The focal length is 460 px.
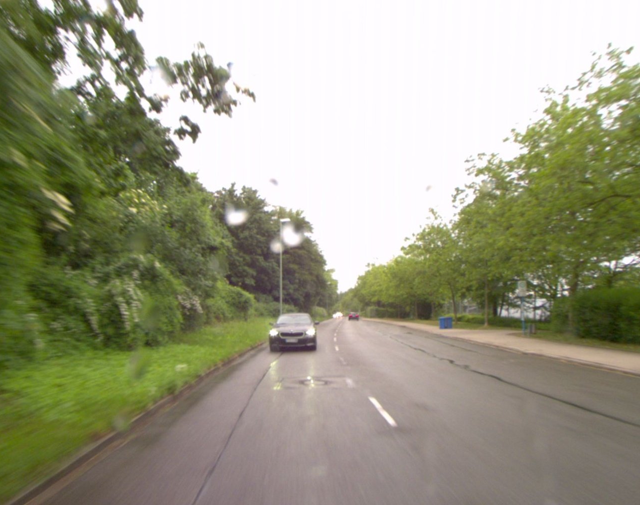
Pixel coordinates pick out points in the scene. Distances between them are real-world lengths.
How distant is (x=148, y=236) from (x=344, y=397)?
1381 cm

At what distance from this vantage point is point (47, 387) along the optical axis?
6.85 m

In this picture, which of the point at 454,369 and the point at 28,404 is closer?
the point at 28,404

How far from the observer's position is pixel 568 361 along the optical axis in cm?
1617

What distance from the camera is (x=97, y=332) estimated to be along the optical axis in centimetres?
1117

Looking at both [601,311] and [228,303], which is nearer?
[601,311]

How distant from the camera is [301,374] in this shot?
11904 millimetres

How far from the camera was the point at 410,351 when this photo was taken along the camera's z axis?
1936 centimetres

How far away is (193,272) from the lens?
1645 centimetres

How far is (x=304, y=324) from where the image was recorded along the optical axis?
20.7 meters

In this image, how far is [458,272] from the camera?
48.0 metres

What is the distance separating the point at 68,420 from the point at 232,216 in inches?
1883

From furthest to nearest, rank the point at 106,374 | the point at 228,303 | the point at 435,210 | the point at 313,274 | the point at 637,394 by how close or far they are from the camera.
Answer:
the point at 313,274 > the point at 435,210 > the point at 228,303 > the point at 637,394 > the point at 106,374

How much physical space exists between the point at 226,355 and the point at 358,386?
212 inches

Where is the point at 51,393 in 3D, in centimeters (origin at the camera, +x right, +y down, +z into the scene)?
(-418, 217, 653)

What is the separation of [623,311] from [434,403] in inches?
680

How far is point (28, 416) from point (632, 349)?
22141 millimetres

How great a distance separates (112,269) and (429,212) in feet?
128

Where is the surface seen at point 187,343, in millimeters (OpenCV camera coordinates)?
(-4852, 3294, 15914)

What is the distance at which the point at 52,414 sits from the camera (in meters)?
5.63

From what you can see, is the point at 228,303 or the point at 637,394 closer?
the point at 637,394

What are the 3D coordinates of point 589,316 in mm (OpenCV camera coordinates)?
(13042, 3270, 23360)

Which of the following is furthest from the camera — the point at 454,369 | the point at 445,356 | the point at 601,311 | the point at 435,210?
the point at 435,210
